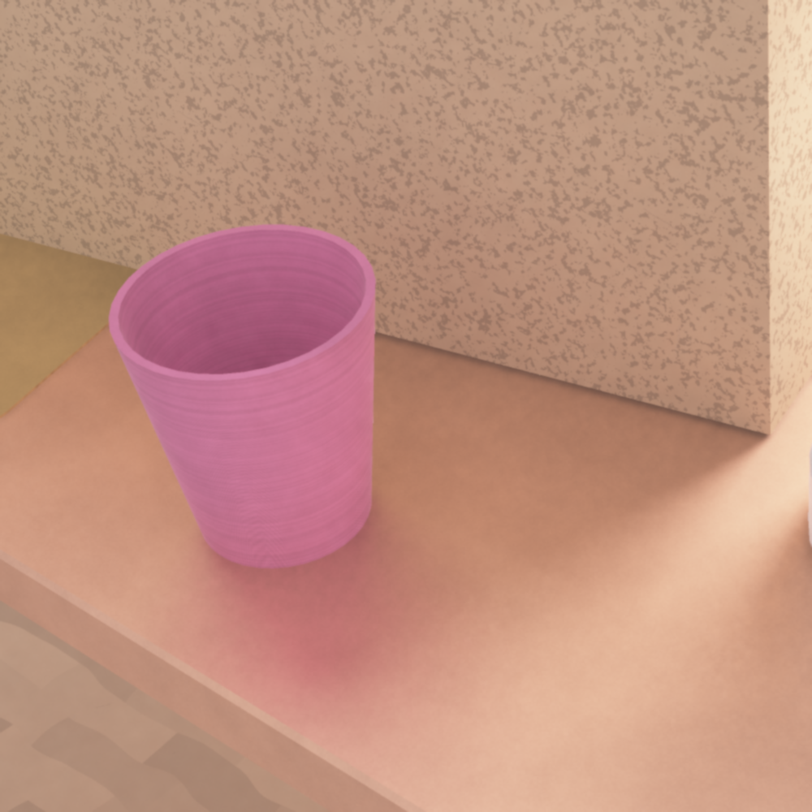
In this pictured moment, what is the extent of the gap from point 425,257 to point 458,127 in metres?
0.06

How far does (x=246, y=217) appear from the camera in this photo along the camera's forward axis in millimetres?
736

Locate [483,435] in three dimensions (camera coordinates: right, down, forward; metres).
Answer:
(0.027, 0.010, 0.680)

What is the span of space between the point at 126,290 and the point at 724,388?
0.667ft

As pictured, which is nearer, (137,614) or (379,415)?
(137,614)

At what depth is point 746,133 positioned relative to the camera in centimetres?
59.2

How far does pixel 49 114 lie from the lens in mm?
761

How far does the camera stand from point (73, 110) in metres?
0.75

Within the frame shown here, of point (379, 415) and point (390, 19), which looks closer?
point (390, 19)

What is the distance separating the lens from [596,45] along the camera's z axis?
0.60 m

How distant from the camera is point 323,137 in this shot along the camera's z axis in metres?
0.69

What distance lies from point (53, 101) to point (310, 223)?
0.392ft

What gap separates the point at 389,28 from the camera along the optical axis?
0.64 m

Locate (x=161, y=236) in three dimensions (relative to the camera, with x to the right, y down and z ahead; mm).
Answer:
(-97, -67, 769)

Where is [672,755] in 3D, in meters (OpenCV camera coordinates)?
(0.076, 0.100, 0.555)

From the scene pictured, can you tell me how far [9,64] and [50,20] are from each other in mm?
37

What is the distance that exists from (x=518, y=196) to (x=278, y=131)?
0.10 meters

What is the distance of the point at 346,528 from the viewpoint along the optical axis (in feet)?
2.10

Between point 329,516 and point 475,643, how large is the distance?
2.60 inches

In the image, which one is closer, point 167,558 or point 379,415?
point 167,558

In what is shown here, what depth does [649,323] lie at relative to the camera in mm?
659
